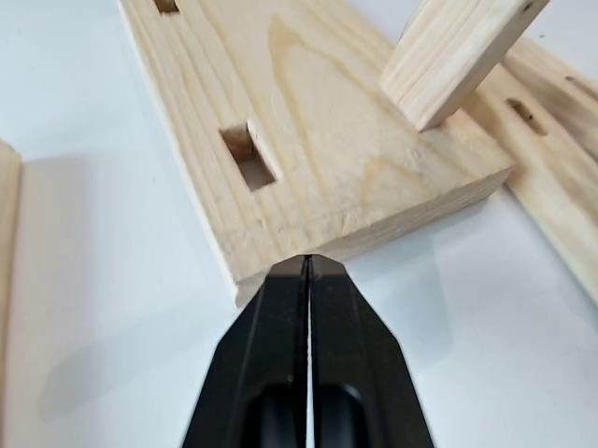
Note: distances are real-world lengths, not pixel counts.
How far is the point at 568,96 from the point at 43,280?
28.9 centimetres

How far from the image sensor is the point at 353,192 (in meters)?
0.12

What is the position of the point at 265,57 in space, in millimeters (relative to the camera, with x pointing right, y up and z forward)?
(-21, 100, 152)

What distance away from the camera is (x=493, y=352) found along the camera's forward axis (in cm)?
11.3

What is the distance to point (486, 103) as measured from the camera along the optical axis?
15.3 centimetres

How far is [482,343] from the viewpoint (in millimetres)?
115

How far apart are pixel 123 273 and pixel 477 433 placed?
145mm

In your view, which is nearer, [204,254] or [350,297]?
[350,297]

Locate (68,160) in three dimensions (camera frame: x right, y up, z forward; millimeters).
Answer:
(-116, 41, 138)

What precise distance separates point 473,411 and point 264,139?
0.444 ft

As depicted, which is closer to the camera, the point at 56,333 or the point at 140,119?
the point at 56,333

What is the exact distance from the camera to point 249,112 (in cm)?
13.3

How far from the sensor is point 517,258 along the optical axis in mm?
135

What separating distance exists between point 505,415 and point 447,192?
0.09 m

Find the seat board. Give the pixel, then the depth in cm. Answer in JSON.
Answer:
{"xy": [319, 140], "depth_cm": 12.8}

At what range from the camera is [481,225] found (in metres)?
0.14

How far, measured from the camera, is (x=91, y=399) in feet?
0.31

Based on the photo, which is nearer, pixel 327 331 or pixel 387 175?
pixel 327 331
